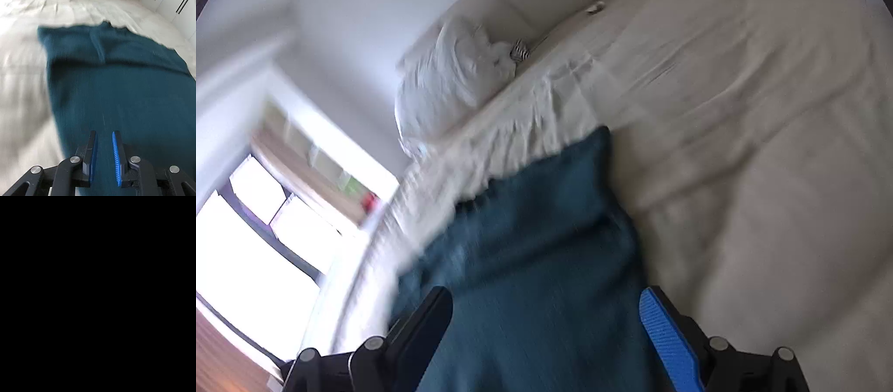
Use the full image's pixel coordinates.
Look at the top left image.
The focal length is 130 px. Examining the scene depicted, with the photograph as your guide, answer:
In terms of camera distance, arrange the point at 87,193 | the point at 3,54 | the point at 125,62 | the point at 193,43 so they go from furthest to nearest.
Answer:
the point at 193,43
the point at 125,62
the point at 3,54
the point at 87,193

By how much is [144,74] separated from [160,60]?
0.11 metres

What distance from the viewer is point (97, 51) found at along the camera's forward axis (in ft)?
0.86

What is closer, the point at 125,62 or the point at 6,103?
the point at 6,103

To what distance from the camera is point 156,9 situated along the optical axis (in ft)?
6.32

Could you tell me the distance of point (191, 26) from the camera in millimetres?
1382

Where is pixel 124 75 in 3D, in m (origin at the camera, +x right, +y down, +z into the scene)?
(0.052, -0.044, 0.245)

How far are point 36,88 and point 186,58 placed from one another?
2.140ft

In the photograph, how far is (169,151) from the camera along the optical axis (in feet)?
0.56

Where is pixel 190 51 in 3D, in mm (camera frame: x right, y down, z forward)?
(610, -313, 645)

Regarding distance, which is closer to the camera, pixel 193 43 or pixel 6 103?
pixel 6 103

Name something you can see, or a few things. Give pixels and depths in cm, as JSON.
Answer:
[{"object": "dark teal garment", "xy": [129, 97], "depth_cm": 21.4}]

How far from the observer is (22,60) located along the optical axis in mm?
194

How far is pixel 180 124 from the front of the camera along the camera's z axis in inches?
8.33

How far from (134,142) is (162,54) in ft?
1.06

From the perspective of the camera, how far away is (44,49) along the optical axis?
229 millimetres

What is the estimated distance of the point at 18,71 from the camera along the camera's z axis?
17.9 centimetres

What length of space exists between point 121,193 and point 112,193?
1.2 centimetres
